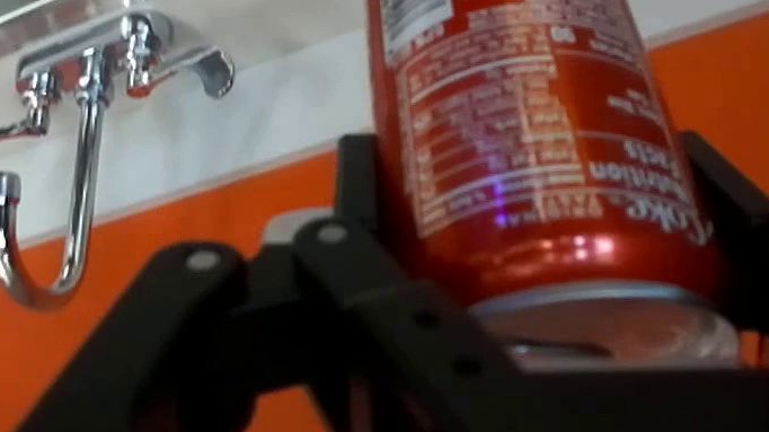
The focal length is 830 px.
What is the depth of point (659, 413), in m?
0.09
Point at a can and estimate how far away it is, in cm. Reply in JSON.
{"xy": [535, 184], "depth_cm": 12.1}
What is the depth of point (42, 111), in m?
0.70
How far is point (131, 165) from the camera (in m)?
0.76
